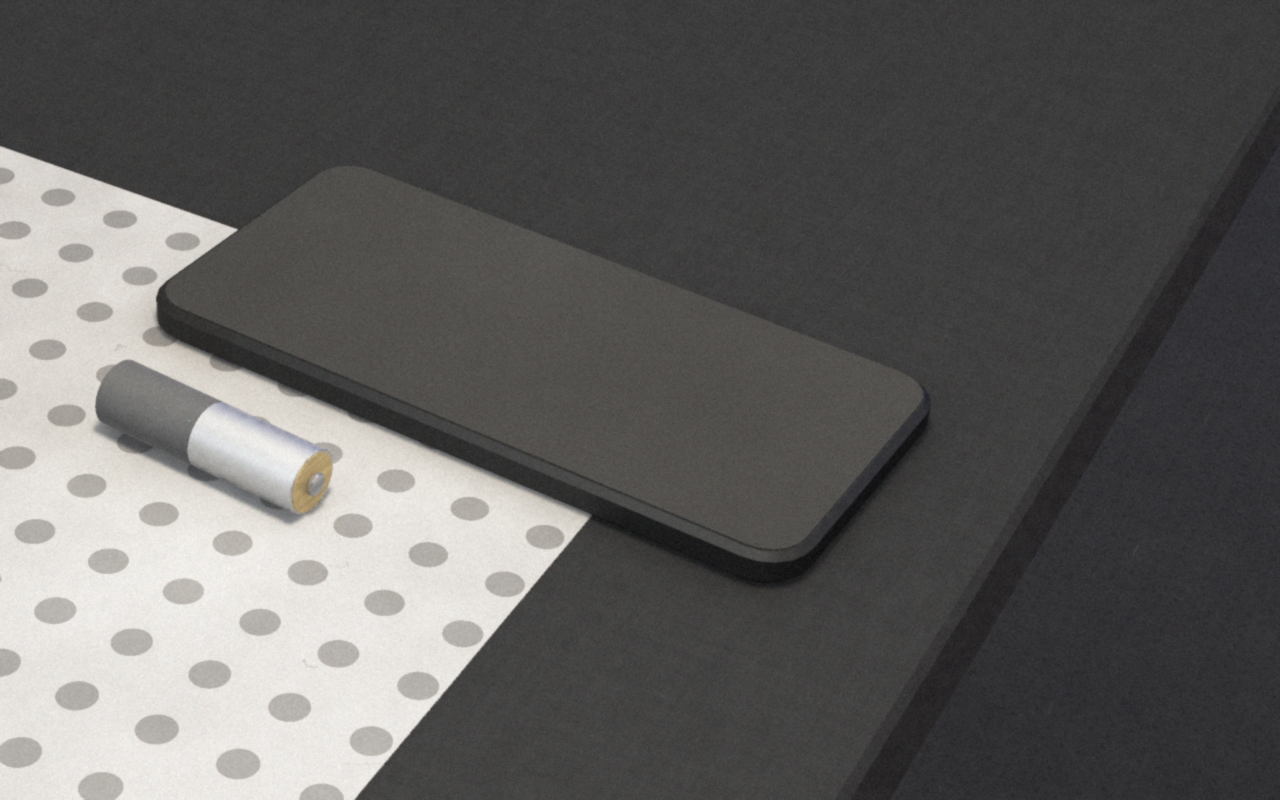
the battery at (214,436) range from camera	0.517 metres
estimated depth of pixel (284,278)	0.572 metres
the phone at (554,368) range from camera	0.553 metres
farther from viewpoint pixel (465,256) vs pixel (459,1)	pixel (459,1)
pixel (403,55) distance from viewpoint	0.676 metres
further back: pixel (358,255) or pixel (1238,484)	pixel (1238,484)
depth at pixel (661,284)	0.583 metres
